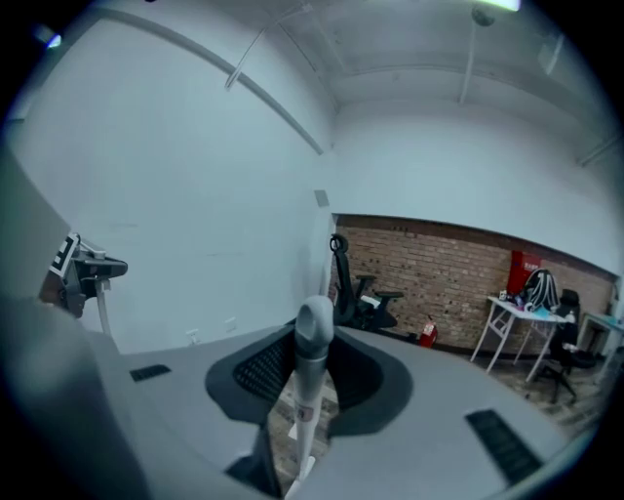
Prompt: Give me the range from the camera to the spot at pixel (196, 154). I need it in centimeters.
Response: Its depth is about 58.4 cm.

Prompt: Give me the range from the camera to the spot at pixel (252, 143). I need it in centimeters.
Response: Its depth is about 85.9 cm.

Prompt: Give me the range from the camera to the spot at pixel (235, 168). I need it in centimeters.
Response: Its depth is about 81.1 cm.

